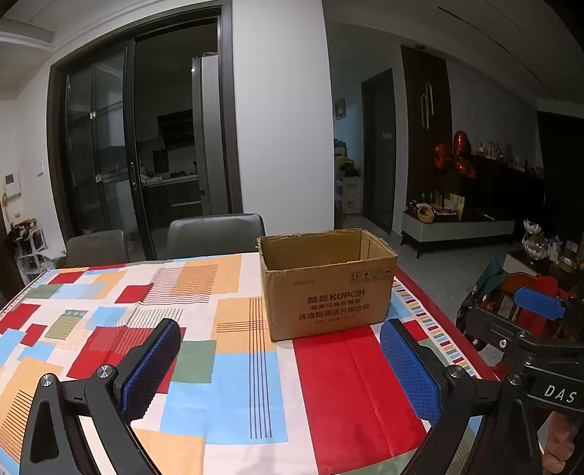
Question: Checking: how far is the long table at (86,299) from my camera right now in feet?
Answer: From the lens, the long table at (86,299) is about 1.7 ft away.

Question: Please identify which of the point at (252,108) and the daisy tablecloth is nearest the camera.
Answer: I can't spot any daisy tablecloth.

Question: Which is the more distant of the point at (422,89) and the open cardboard box?
Answer: Ranking the point at (422,89) and the open cardboard box by depth, the farther comes out as the point at (422,89).

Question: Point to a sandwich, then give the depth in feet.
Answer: This photo doesn't show any sandwich.

Question: In this picture, how far from the camera is the point at (396,67) in feet?
Answer: The distance from the camera to the point at (396,67) comes out to 6.9 ft.

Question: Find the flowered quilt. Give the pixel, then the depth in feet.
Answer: This photo doesn't show any flowered quilt.

